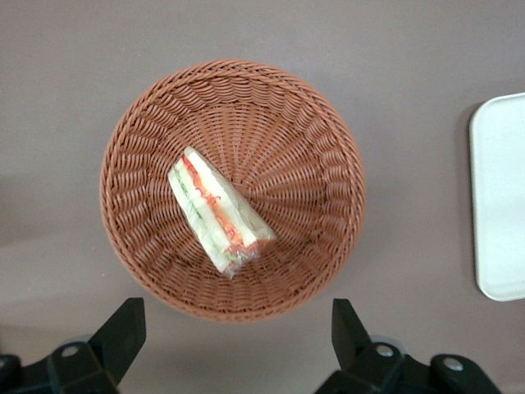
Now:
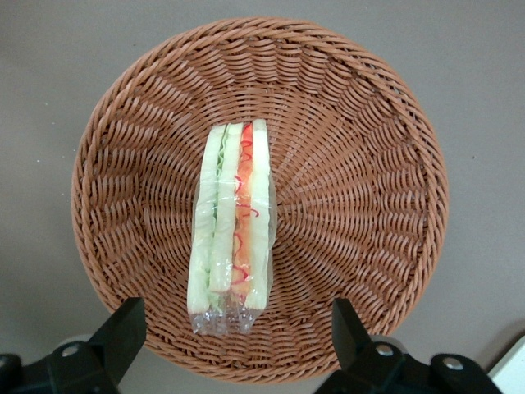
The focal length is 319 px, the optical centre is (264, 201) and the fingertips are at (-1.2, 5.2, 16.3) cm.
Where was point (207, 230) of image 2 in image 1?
[200, 226]
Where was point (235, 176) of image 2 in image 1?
[195, 188]
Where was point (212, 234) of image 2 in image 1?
[204, 226]
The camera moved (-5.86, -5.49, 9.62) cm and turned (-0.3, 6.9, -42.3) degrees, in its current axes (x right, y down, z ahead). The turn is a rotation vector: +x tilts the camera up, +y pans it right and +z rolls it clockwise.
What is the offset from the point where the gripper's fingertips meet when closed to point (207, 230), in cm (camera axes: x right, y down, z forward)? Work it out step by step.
In image 1: (200, 226)
Lens distortion: small
Corrected for the turn = (200, 226) rotated by (0.3, -6.9, 42.3) degrees = (163, 160)
Shift in y = 160 - 230 = -70 px
Pixels from centre = 160 - 201 = -41 px
Depth = (focal length * move down - pixels from centre * move ahead) / shift = (319 * (-5.49) - (-41) * 9.62) / (-70) = (-1751.31 - (-394.42)) / (-70) = -1356.89 / (-70) = 19.4 cm
Right of the camera = (x - centre x) * depth / focal length = (207 - 264) * 19.4 / 319 = -3.5 cm
Down from the camera = (y - centre y) * depth / focal length = (230 - 201) * 19.4 / 319 = 1.8 cm
From the fingertips = (right, down, depth) - fingertips = (-3.5, 1.8, 19.4) - (-1.2, 5.2, 16.3) = (-2.3, -3.4, 3.1) cm
Between the fingers? no
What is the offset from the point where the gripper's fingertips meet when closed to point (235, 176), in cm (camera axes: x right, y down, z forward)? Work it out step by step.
In image 1: (195, 188)
Lens distortion: small
Corrected for the turn = (195, 188) rotated by (0.3, -6.9, 42.3) degrees = (185, 128)
Shift in x = 185 - 235 = -50 px
Pixels from centre = 185 - 264 = -79 px
Depth = (focal length * move right - pixels from centre * move ahead) / shift = (319 * (-5.86) - (-79) * 9.62) / (-50) = (-1869.34 - (-759.98)) / (-50) = -1109.36 / (-50) = 22.2 cm
Right of the camera = (x - centre x) * depth / focal length = (235 - 264) * 22.2 / 319 = -2.0 cm
Down from the camera = (y - centre y) * depth / focal length = (176 - 201) * 22.2 / 319 = -1.7 cm
From the fingertips = (right, down, depth) - fingertips = (-2.0, -1.7, 22.2) - (-1.2, 5.2, 16.3) = (-0.8, -6.9, 5.9) cm
Between the fingers? no
